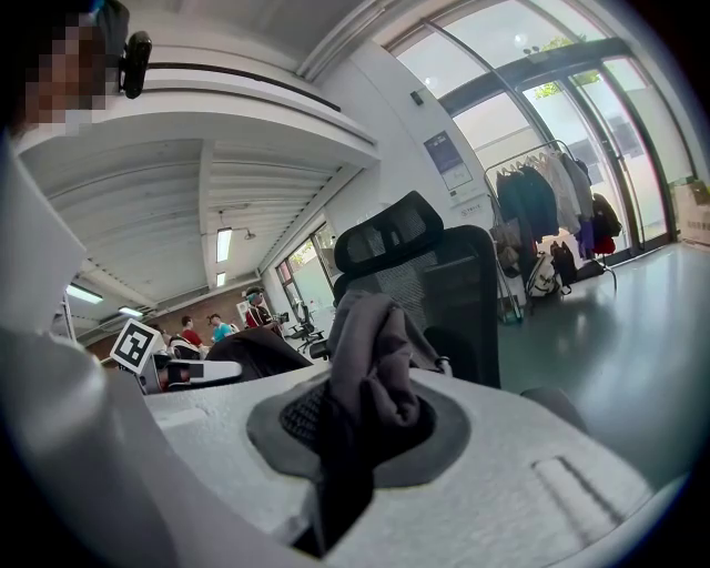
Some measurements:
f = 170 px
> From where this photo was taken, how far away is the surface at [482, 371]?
approximately 13.4 inches
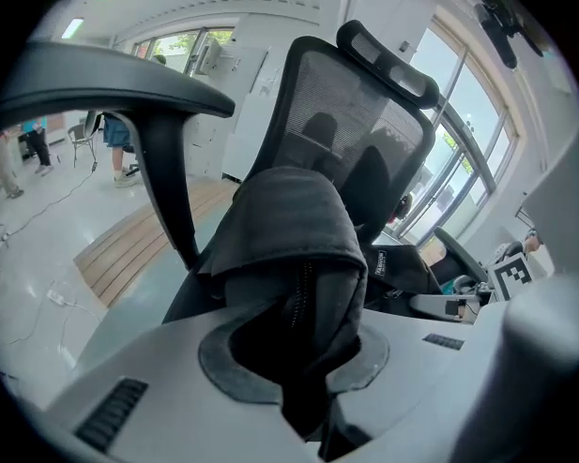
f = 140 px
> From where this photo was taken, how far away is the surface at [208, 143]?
approximately 57.3 inches
